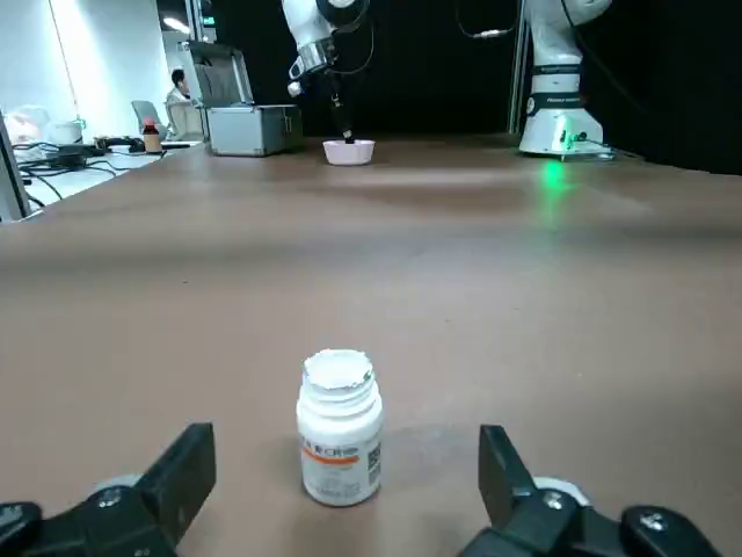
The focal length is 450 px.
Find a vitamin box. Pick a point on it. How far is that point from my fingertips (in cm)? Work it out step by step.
Where the fingertips would meet: pixel (349, 431), depth ~ 15.6 cm
Vitamin box: pixel (339, 429), depth ~ 16.4 cm
Forward = object depth - fingertip depth = 16.4 - 15.6 = 0.8 cm
Right of the fingertips ~ -0.4 cm
Down from the fingertips ~ 0.2 cm
Straight-line distance = sqrt(forward**2 + right**2 + down**2) = sqrt(0.8**2 + (-0.4)**2 + 0.2**2) = 0.9 cm
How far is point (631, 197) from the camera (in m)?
0.676
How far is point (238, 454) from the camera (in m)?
0.205
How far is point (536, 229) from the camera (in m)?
0.528
